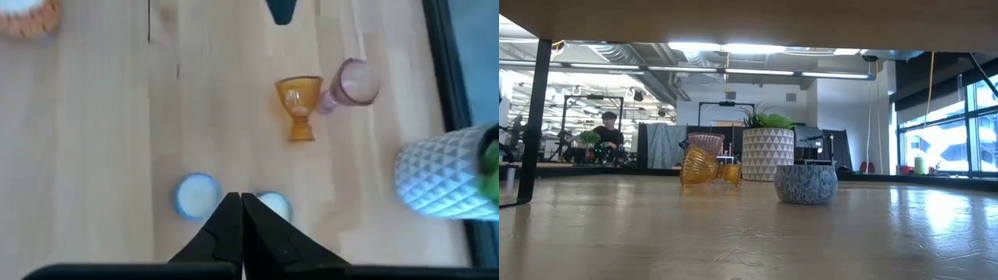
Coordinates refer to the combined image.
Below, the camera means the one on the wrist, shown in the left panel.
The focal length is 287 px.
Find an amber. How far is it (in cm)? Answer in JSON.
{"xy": [298, 106], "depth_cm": 41.2}
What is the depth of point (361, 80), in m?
0.393
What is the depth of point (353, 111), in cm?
47.9
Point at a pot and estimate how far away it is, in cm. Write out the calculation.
Position in the image: (445, 179)
Edge pixels: (441, 134), (448, 217)
Apparent size = √((448 - 441)² + (217 - 134)²) = 83 px
True size ≈ 12.2 cm
Distance = focal length · true size / apparent size = 287 · 12.2 / 83 = 42.2 cm
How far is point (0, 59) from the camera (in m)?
0.235
